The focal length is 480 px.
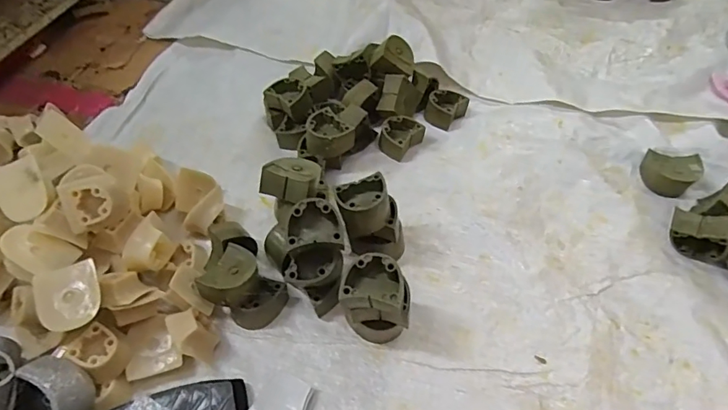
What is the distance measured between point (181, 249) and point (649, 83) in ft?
1.906

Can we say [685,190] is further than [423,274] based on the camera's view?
Yes

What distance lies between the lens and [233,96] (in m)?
0.607

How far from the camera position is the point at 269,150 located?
544 mm

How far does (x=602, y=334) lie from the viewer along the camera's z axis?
391 mm

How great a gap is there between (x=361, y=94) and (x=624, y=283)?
1.068ft

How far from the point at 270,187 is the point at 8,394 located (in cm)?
23.0

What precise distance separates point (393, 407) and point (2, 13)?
2.326 feet

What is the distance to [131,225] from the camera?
0.423 meters

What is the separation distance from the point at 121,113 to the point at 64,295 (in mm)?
305

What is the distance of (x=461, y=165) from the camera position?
522mm

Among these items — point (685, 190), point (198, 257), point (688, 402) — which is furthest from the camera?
point (685, 190)

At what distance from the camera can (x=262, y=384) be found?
0.382 m

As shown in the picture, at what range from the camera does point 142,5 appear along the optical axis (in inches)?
29.94

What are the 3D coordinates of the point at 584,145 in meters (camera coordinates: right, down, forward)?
(0.240, -0.064, 0.527)

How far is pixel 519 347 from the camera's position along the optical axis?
38.8cm

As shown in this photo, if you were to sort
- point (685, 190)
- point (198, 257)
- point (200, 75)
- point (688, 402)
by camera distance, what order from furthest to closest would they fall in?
point (200, 75)
point (685, 190)
point (198, 257)
point (688, 402)

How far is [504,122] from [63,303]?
46.1cm

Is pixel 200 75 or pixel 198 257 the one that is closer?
pixel 198 257

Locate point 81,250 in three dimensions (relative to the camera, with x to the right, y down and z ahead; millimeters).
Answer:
(-234, 38, 402)

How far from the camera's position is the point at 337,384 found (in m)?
0.380

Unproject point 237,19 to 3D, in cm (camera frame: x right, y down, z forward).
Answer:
(-18.7, -27.4, 71.5)

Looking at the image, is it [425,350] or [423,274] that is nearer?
[425,350]
